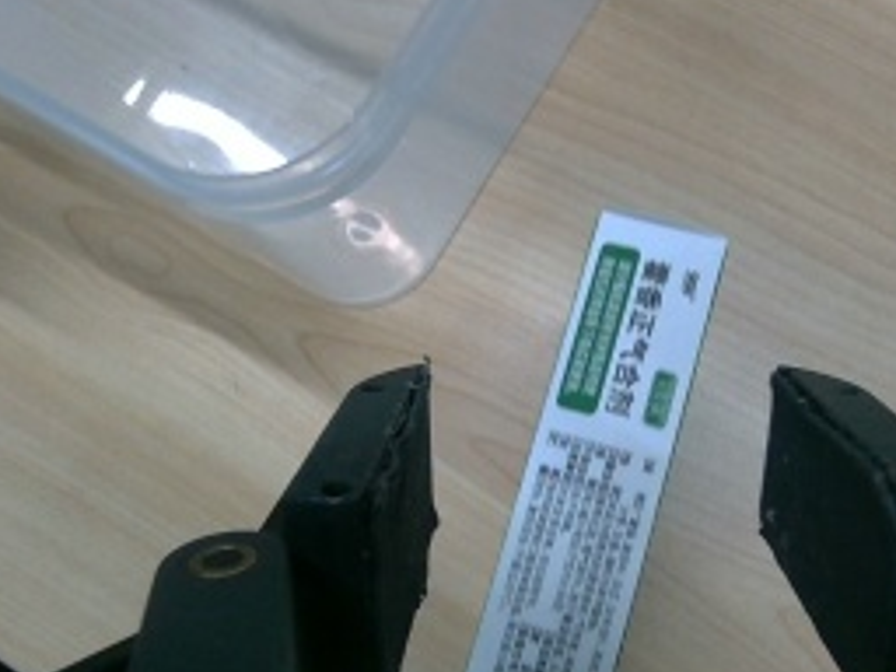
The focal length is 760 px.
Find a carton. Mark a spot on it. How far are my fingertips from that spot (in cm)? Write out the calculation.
Where the fingertips would meet: pixel (594, 418), depth ≈ 11.2 cm
Carton: pixel (607, 481), depth ≈ 15.0 cm
Ahead = object depth - fingertip depth = 15.0 - 11.2 = 3.8 cm
Right of the fingertips ≈ 0.6 cm
Down from the fingertips ≈ 1.5 cm
Total distance = √(ahead² + right² + down²) = √(3.8² + 0.6² + 1.5²) = 4.1 cm
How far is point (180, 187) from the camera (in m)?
0.158
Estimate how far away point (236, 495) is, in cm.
24.4
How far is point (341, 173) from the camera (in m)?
0.162
